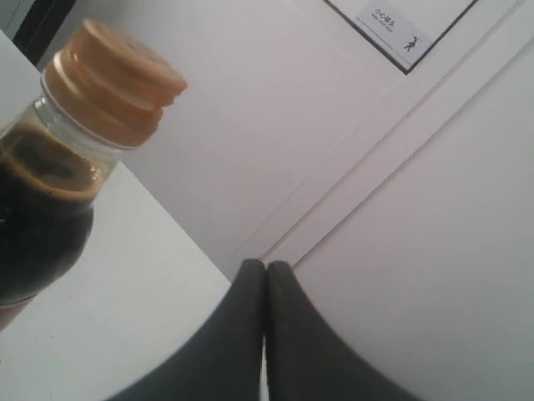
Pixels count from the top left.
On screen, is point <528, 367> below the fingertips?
Yes.

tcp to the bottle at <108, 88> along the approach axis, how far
About 33 mm.

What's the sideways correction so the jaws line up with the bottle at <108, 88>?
49 mm left.

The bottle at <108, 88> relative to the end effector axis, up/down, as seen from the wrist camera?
54 mm up.

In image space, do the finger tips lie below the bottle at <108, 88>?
Yes.

